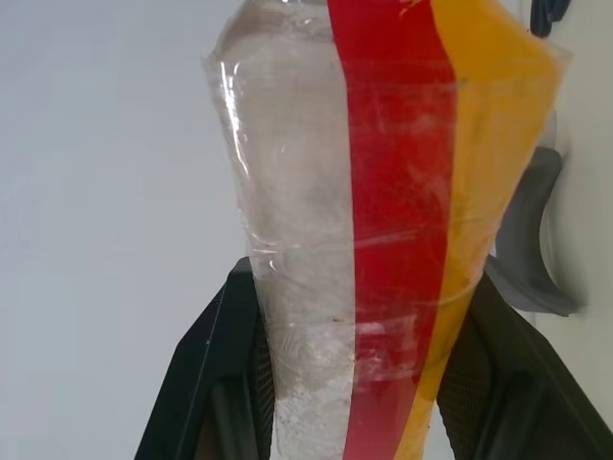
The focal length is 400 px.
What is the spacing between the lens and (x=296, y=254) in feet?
0.21

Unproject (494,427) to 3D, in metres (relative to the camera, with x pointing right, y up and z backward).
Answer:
(0.029, -0.031, -0.062)

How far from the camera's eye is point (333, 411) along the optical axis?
0.07 meters

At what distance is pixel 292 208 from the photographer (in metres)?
0.06

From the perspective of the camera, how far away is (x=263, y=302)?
68 mm

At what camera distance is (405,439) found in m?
0.08

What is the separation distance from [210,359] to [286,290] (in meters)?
0.02

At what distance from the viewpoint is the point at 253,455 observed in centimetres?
6.4

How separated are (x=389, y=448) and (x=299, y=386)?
2.3cm

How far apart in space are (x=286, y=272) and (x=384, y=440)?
0.04 metres

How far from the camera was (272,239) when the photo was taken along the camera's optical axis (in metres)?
0.06

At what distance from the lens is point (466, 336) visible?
0.06 meters

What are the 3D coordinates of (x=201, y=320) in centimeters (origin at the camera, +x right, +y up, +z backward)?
(-1.7, -1.5, -6.6)

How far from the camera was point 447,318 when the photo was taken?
0.06 metres

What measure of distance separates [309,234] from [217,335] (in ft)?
0.07

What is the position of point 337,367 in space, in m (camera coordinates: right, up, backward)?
(0.005, -0.024, -0.069)
